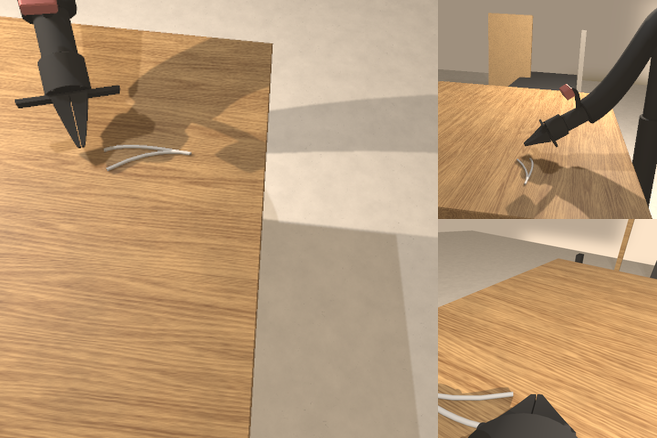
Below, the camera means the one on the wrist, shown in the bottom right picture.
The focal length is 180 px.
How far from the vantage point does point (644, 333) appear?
0.303m

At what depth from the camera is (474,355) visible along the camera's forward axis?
0.743ft

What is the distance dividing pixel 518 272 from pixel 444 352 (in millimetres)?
2431

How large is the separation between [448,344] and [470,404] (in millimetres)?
101

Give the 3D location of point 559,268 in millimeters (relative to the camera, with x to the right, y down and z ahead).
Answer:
(38, -195, 595)

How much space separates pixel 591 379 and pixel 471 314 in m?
0.218

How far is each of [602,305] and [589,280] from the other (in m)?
0.166

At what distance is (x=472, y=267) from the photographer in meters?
2.501

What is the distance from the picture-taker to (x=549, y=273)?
0.535m

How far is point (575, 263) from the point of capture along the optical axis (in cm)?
66.8

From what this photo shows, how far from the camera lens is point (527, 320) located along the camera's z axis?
30.4 cm

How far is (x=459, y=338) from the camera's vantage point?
250 millimetres

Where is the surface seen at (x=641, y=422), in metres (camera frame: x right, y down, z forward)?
(0.089, 0.088, 0.170)

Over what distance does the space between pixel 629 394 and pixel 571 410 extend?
70 mm

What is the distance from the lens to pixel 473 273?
231.8 centimetres

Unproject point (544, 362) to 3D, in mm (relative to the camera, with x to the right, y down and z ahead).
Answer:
(-4, 41, 227)

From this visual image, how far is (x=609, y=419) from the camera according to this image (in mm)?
170
